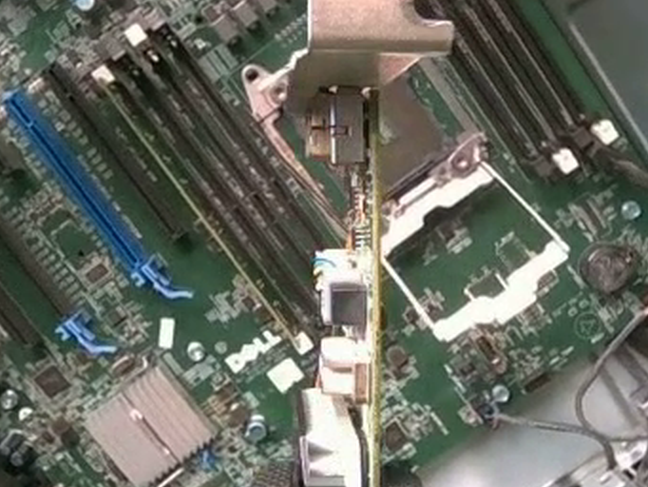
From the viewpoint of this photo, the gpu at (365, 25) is 12.6cm away.
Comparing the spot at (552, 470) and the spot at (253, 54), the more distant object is the spot at (552, 470).
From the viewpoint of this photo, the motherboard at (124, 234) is 32.0cm away.
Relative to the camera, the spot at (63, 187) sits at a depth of 32.2cm.
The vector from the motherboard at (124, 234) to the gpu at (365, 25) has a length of 21.8cm.
